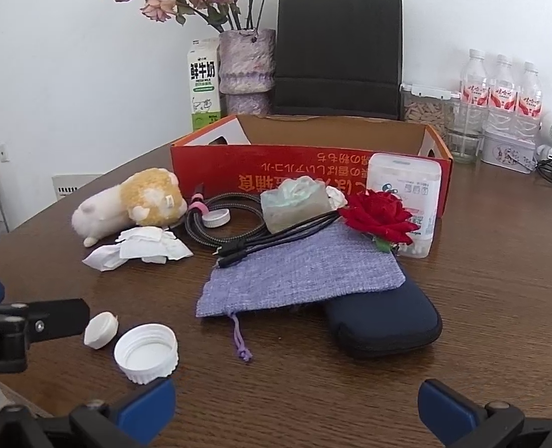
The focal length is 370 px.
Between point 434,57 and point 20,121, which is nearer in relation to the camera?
point 434,57

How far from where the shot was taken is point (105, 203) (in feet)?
1.218

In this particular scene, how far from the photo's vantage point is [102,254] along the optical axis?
0.312 meters

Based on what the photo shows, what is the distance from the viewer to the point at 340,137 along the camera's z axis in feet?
2.007

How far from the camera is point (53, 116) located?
1175mm

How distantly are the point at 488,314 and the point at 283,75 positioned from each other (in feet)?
2.124

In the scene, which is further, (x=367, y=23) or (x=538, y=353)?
(x=367, y=23)

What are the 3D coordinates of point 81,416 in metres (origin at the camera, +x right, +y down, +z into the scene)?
(-0.047, 0.043, 0.071)

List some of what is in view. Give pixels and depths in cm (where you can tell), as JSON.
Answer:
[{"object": "plush hamster", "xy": [126, 204], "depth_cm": 35.2}, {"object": "white tub", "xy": [403, 196]}, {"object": "white bottle cap", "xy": [146, 352], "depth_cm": 21.9}, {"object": "dark blue case", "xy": [388, 326], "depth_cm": 20.7}, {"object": "purple cloth pouch", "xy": [297, 276], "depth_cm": 25.1}, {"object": "open red cardboard box", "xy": [226, 165], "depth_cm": 43.4}]

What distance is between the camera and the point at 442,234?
1.203ft

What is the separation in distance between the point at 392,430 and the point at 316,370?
0.060 meters

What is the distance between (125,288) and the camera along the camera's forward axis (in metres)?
0.299

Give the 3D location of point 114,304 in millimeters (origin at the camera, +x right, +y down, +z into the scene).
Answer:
(-132, 61, 279)

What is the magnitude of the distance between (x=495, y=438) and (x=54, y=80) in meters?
1.466

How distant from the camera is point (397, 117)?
0.695 m

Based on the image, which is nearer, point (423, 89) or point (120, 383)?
point (120, 383)

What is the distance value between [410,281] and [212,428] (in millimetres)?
160

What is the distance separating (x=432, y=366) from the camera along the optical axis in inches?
8.14
